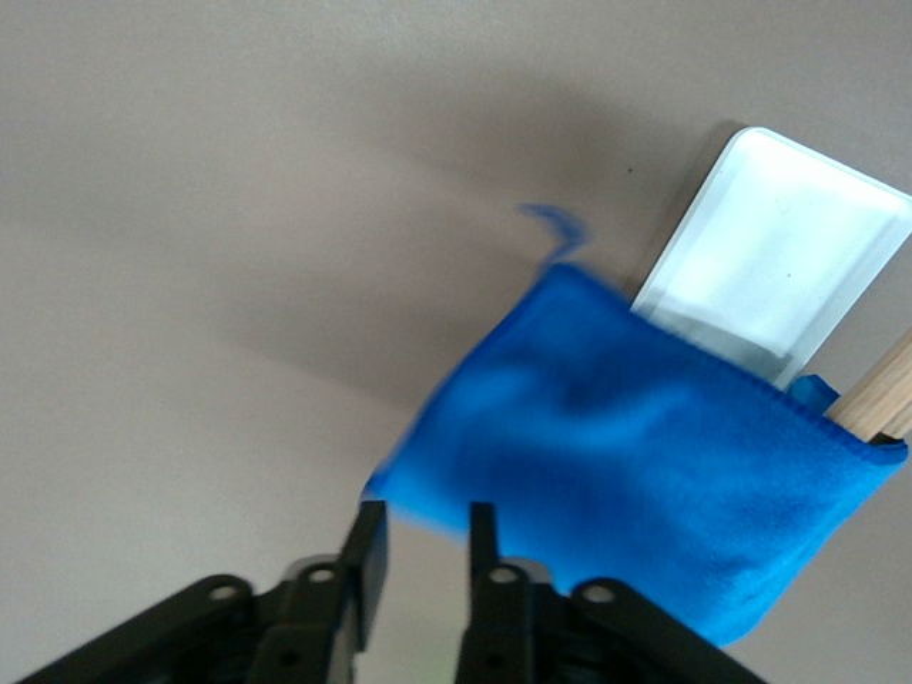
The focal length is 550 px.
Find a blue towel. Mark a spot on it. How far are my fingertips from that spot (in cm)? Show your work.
Where the fingertips would meet: pixel (425, 556), depth ≈ 16.4 cm
Blue towel: pixel (634, 459), depth ≈ 26.2 cm
Forward = object depth - fingertip depth = 26.2 - 16.4 = 9.8 cm
Right of the fingertips ≈ 9.3 cm
Down from the fingertips ≈ -0.9 cm
Total distance = sqrt(forward^2 + right^2 + down^2) = sqrt(9.8^2 + 9.3^2 + (-0.9)^2) = 13.5 cm
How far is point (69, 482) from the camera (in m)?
0.380
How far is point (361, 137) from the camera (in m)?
0.272
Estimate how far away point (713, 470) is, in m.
0.248
